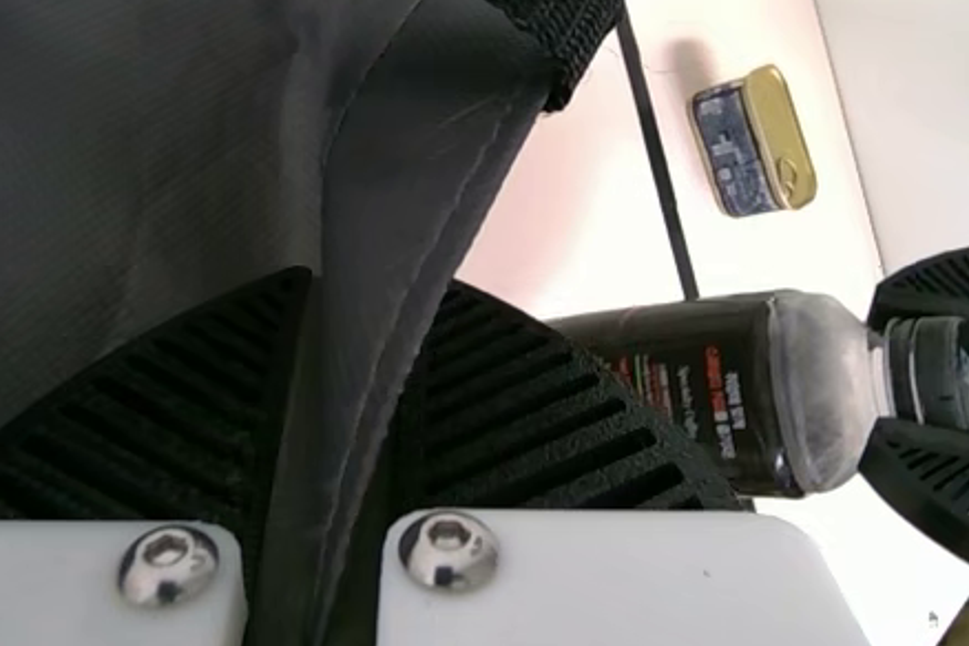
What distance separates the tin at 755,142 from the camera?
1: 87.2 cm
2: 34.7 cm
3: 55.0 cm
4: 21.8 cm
3
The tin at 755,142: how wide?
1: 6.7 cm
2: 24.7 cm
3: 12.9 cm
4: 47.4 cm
1
